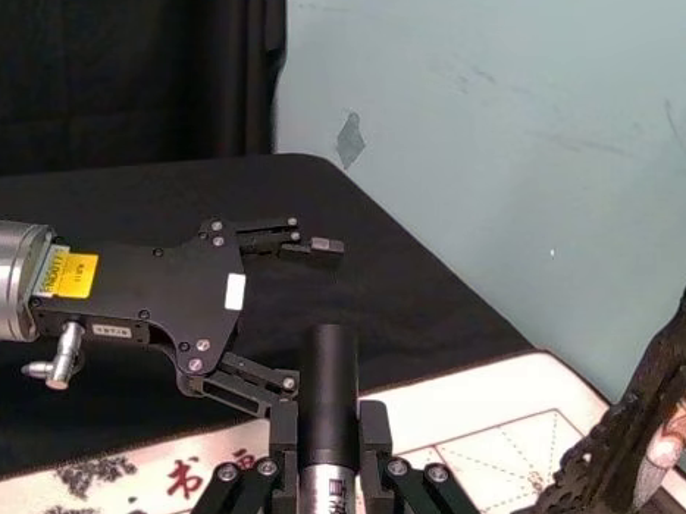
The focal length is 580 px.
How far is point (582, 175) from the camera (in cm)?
40.7
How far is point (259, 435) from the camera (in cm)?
36.2
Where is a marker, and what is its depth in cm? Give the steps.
Position in the image: (329, 397)
Opposite edges: (298, 431), (359, 431)
Size in the image = 359 - 298 = 61 px
True size ~ 1.7 cm
Distance from the camera = focal length * true size / size in the image = 580 * 1.7 / 61 = 16.2 cm
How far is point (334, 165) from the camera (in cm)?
74.0
